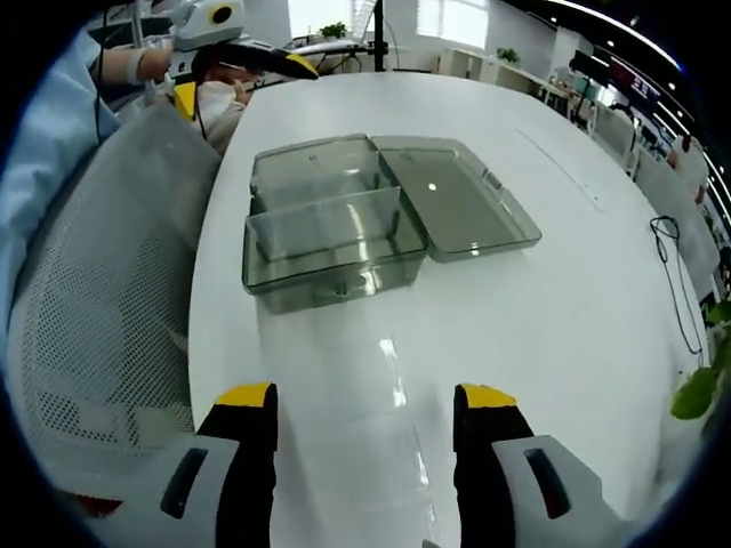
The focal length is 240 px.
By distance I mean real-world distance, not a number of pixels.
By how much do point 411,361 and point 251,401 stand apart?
0.344ft

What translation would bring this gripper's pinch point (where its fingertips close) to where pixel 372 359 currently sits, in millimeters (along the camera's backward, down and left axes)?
(-29, -9, 0)

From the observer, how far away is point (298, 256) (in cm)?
19.5

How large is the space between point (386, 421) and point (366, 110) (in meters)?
0.468

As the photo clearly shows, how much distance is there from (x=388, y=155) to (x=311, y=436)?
0.254 meters

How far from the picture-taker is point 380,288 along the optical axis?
6.77 inches

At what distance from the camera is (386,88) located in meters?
0.466

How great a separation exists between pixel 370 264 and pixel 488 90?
896mm

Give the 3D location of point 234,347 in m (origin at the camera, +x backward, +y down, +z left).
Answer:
(-0.156, 0.051, 0.098)

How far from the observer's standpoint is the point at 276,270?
18.8 centimetres

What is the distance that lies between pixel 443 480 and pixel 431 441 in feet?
0.103

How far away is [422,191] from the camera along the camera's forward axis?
0.199 metres

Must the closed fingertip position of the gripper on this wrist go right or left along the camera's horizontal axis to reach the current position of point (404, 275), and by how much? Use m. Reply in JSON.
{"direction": "right", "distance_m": 0.022}

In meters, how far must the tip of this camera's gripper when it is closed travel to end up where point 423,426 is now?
0.045

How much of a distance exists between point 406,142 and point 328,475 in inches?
12.18

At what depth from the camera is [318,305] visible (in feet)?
0.564

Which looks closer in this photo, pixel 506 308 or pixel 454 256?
pixel 454 256

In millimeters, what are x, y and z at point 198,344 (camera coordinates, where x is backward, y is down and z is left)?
(-155, 52, 135)

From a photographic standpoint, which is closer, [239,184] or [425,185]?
[425,185]

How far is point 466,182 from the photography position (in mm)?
214

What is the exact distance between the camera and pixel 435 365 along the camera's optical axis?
0.151 metres

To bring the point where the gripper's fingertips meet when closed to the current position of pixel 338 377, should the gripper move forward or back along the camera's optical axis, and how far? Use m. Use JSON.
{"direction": "forward", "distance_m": 0.022}

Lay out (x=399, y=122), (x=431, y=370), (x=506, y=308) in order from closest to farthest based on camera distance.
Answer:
1. (x=431, y=370)
2. (x=506, y=308)
3. (x=399, y=122)

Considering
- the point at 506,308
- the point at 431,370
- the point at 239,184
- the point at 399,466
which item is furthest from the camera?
the point at 239,184

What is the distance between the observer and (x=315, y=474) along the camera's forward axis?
4.44 inches

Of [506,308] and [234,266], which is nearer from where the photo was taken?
[506,308]

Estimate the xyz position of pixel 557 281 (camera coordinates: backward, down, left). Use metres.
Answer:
(-0.183, 0.002, -0.189)
